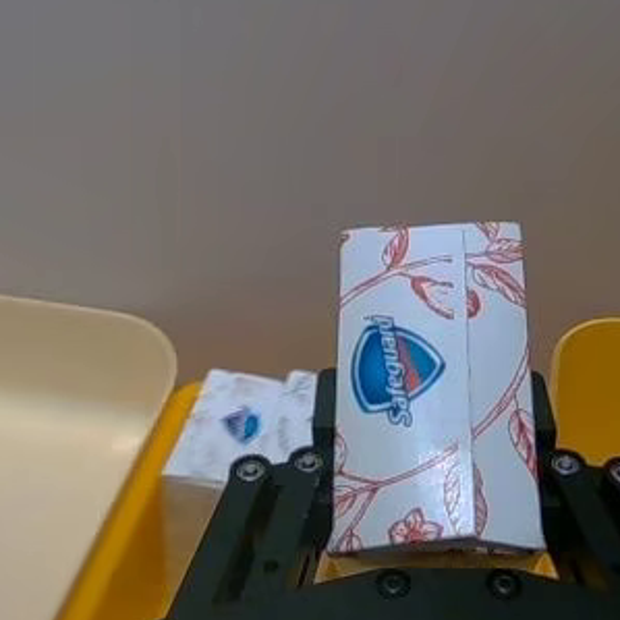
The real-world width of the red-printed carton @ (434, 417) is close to 3 cm.
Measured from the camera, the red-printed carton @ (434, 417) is 14 cm away.
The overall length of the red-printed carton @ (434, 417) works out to 6 cm.
